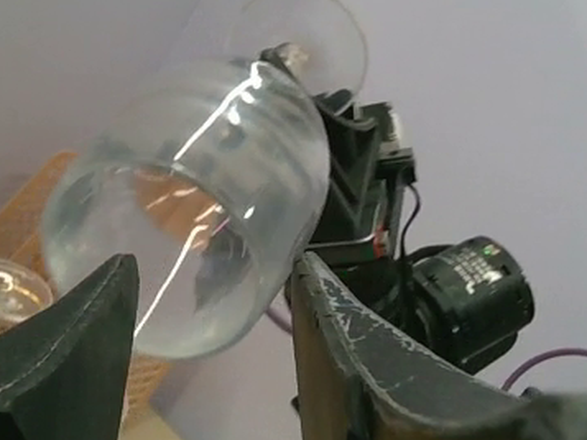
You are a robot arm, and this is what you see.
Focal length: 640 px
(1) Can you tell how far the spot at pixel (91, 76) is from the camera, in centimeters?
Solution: 97.7 centimeters.
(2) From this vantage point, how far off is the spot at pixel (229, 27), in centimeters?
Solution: 103.0 centimeters.
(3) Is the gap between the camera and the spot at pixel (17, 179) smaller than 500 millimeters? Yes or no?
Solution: No.
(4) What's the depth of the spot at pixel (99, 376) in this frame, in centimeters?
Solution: 10.6 centimeters.
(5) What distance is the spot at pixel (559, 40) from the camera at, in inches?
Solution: 33.4 inches.
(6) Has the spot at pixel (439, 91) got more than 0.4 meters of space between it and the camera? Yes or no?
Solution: Yes.
